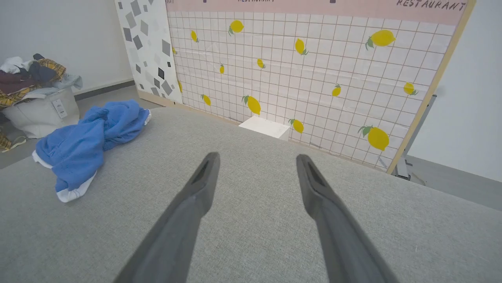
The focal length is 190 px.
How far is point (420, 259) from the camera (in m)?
0.21
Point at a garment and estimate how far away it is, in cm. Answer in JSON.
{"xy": [84, 147], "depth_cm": 31.6}
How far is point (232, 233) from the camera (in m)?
0.23
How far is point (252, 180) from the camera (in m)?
0.31
